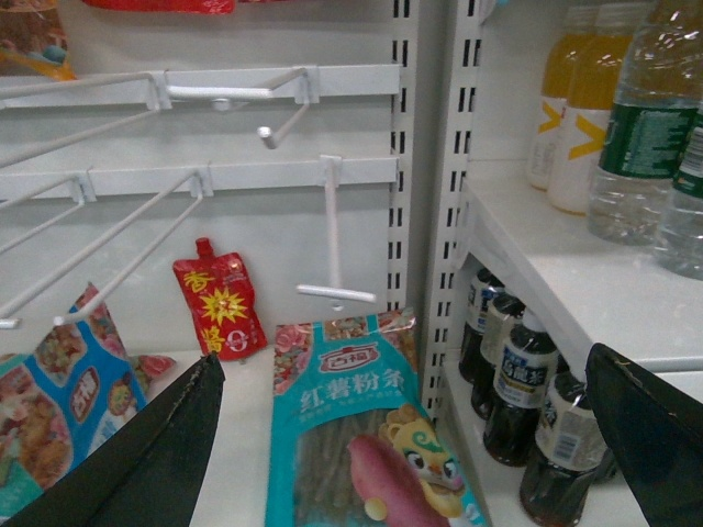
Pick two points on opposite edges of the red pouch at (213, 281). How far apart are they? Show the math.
Actual size ≈ 17.7 cm
Endpoints: (198, 238), (241, 358)
Size in the image = √((241 − 198)² + (358 − 238)²) = 127 px
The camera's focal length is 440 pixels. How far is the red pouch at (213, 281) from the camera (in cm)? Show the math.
Depth = focal length × actual size ÷ size in the image = 440 × 17.7 ÷ 127 = 61.3 cm
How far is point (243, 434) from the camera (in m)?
0.509
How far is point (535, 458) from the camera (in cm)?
44.1
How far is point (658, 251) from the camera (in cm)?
34.9
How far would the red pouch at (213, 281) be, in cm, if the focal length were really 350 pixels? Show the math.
Depth = focal length × actual size ÷ size in the image = 350 × 17.7 ÷ 127 = 48.8 cm
